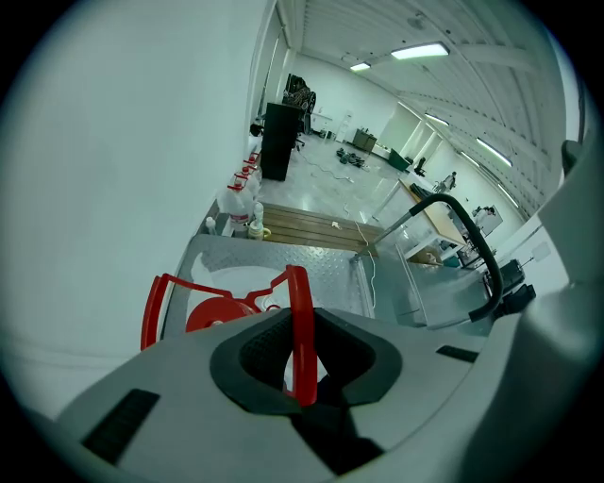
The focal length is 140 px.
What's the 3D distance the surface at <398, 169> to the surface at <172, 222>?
about 25.0 ft
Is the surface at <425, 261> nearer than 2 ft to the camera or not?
no
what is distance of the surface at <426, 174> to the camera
about 17.5 ft
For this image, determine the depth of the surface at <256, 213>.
about 3.8 ft
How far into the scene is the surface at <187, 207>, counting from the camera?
about 2.2 ft
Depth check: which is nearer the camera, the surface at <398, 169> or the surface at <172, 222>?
the surface at <172, 222>
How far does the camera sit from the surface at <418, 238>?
about 7.0 ft
